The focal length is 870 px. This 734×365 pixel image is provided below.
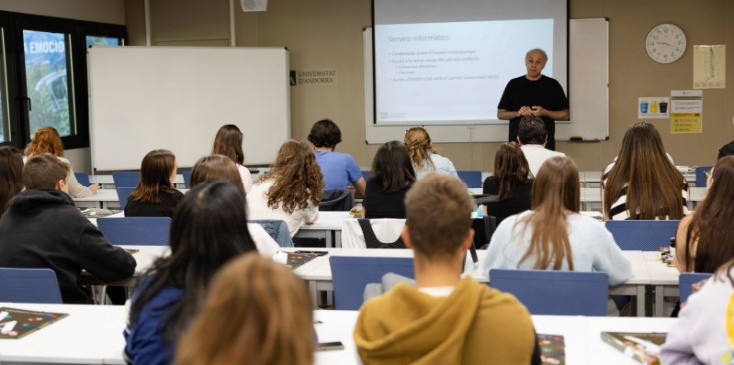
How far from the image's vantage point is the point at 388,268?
11.3 ft

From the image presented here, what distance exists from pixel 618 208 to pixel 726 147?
8.66ft

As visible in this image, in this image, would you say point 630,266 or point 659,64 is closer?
point 630,266

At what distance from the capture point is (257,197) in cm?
504

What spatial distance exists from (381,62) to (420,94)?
1.86 feet

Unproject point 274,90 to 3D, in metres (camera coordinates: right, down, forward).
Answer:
(-1.05, -1.04, 9.84)

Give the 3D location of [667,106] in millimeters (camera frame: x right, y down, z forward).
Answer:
(3284, -835, 9523)

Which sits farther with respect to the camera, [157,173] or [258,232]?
[157,173]

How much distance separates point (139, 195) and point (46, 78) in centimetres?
491

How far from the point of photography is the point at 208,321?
3.61 feet

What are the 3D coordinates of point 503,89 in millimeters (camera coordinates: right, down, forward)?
(1509, -1030, 9617)

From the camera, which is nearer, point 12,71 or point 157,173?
point 157,173

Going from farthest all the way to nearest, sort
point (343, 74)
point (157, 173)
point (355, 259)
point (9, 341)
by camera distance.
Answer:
point (343, 74)
point (157, 173)
point (355, 259)
point (9, 341)

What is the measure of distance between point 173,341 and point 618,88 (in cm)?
822

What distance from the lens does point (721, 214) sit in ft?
10.5

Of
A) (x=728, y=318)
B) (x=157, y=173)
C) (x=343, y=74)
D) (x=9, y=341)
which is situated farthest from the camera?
(x=343, y=74)

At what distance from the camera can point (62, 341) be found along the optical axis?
2.78 metres

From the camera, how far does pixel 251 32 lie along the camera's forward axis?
33.8 ft

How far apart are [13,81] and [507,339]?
785 cm

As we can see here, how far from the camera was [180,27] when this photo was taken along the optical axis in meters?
10.5

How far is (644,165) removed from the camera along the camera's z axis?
4.67m

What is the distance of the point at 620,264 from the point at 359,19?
22.9 ft

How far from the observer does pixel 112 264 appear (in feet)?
12.3
